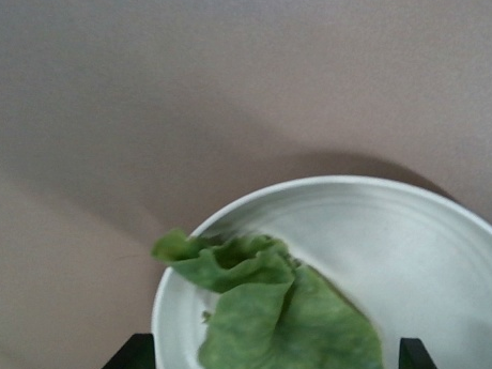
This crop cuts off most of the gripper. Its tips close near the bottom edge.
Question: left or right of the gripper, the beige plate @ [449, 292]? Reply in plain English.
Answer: From what I can see, right.

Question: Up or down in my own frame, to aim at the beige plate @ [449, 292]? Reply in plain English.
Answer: Needs to go up.

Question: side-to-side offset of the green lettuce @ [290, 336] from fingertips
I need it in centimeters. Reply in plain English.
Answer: Looks like 0.3 centimetres to the right.

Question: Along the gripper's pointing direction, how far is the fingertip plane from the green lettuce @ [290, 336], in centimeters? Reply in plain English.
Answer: Around 5.1 centimetres to go.

